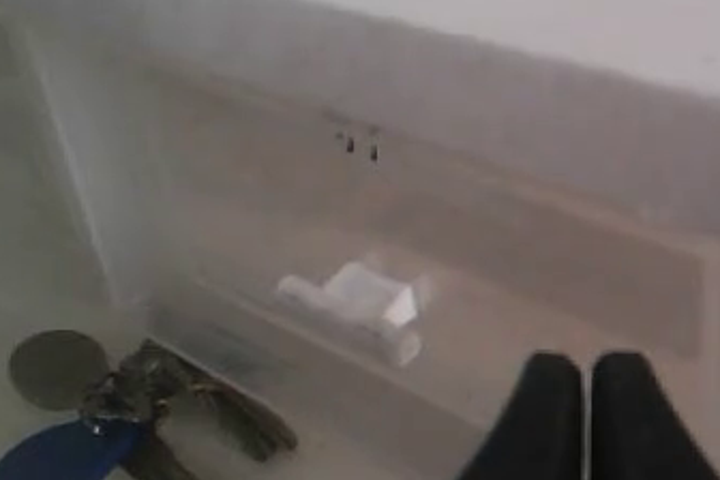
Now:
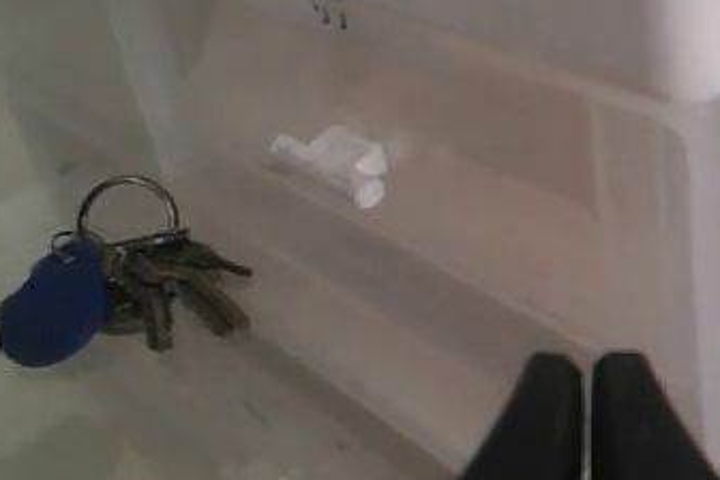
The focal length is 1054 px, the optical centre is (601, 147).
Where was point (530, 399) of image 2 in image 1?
on the gripper
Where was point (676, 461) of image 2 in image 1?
on the gripper
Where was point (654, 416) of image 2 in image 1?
on the gripper
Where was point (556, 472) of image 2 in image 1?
on the gripper
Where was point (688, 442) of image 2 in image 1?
on the gripper
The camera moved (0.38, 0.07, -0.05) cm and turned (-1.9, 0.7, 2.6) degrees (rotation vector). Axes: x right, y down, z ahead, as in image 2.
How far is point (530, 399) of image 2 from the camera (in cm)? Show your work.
Match in image 1: it moves with the camera, so can't triangulate
Depth: about 10.2 cm
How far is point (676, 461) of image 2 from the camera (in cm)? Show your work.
Match in image 1: it moves with the camera, so can't triangulate
Depth: about 9.1 cm
